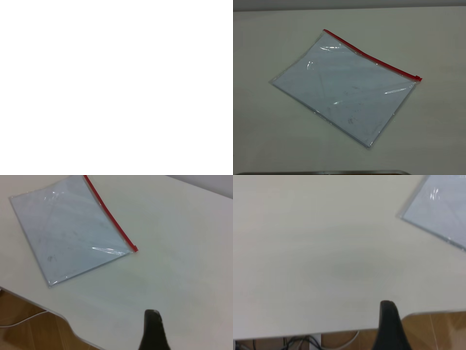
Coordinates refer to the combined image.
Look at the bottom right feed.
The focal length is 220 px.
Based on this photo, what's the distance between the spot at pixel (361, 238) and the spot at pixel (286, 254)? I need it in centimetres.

My estimate is 17.9 cm.

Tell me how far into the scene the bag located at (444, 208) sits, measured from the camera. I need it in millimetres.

556 mm or so.

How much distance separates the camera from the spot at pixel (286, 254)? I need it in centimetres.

The camera is 51.6 cm from the spot at pixel (286, 254).

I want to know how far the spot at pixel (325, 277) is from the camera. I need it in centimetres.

Roughly 49.4 cm.

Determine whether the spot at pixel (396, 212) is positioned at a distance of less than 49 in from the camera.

Yes

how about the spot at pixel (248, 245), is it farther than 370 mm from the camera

Yes

